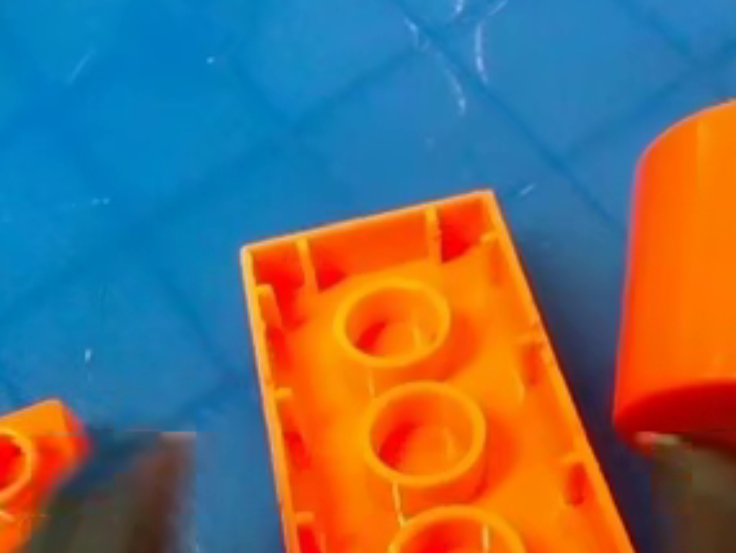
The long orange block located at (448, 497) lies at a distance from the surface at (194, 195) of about 6.7 cm.
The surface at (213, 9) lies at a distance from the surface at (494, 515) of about 10.1 cm.
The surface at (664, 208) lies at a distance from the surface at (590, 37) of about 5.4 cm.
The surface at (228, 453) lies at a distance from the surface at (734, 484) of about 6.2 cm.
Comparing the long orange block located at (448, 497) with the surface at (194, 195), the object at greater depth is the surface at (194, 195).
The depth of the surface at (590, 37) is 15.8 cm.
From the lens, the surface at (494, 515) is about 9.6 cm away.
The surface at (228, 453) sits 12.8 cm from the camera.
